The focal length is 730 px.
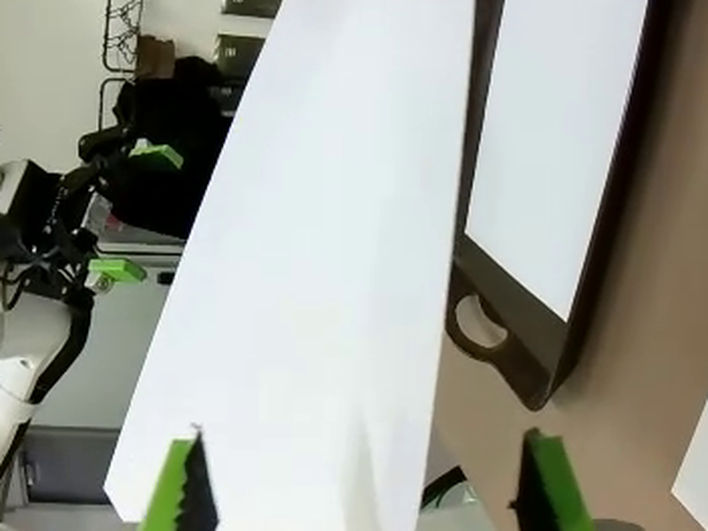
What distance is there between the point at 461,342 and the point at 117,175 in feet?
1.02

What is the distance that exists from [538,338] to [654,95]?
21.1 centimetres

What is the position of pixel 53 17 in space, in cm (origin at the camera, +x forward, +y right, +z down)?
(360.2, -165.4, -135.6)

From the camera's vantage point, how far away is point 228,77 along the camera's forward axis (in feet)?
12.80

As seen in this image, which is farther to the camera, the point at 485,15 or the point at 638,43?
the point at 485,15

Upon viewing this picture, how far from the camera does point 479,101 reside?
0.65 meters

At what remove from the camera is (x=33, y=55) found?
3652 millimetres

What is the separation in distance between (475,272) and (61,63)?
3.68 m

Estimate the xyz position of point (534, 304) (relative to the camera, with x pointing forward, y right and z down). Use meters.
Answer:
(0.549, 0.139, 0.031)

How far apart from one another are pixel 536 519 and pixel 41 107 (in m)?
4.16

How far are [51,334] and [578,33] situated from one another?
55.5 centimetres

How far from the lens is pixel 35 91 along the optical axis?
3.72 meters

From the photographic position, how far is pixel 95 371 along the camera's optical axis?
14.404ft

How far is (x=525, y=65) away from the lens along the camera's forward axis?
0.57 meters

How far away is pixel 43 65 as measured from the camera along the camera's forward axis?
3685mm

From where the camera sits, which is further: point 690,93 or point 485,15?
point 485,15

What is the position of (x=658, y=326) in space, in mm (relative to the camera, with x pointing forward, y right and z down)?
(411, 183, 38)

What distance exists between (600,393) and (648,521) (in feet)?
0.32

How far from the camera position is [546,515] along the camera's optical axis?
113mm

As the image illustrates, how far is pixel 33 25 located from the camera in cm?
359.2
